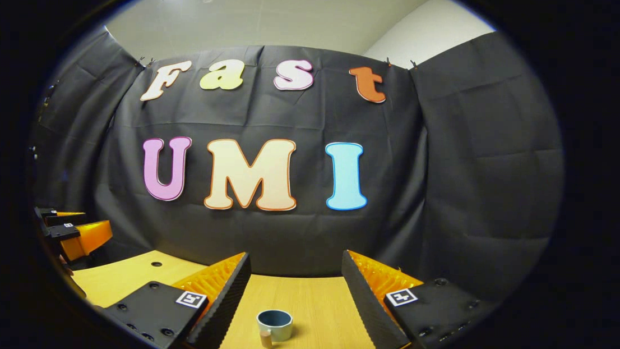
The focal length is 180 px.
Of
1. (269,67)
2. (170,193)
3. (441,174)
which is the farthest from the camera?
(269,67)

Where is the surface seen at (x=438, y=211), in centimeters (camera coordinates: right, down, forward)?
(59.3, 19.1, 66.0)

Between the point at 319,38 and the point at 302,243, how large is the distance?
7.345 ft

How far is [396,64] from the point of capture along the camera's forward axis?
1.099m

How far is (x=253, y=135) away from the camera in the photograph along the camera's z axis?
714 millimetres

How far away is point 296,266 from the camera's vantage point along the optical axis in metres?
0.652

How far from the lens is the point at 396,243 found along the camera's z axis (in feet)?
2.327

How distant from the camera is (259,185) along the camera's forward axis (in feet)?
2.251

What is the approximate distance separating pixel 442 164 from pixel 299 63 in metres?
0.954

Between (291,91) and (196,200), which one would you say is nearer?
(196,200)

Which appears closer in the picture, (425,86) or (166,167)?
(166,167)

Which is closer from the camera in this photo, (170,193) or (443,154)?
(170,193)

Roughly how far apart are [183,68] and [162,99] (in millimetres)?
237

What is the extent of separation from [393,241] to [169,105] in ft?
4.139

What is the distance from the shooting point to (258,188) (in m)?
0.685

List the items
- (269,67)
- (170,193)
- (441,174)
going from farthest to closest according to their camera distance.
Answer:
(269,67) → (441,174) → (170,193)

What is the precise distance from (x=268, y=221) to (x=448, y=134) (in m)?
0.930

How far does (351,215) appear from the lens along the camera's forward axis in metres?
0.701

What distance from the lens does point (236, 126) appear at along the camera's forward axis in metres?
0.701

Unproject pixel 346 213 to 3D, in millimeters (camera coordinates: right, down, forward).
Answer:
(149, 177, 701)

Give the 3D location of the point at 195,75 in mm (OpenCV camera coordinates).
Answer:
(-561, -571, 639)

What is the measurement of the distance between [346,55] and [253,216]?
1.165m

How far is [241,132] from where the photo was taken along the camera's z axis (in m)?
0.706
